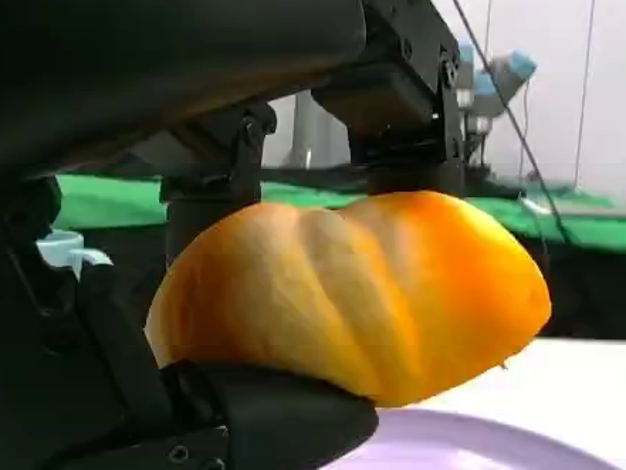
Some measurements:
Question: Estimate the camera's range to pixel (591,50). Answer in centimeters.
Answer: 184.4

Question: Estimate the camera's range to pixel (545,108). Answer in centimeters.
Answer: 188.4

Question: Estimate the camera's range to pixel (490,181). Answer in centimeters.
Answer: 118.0

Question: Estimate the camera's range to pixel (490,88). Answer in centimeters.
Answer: 121.9

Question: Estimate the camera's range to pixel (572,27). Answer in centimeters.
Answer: 183.7

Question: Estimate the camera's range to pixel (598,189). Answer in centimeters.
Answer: 188.2

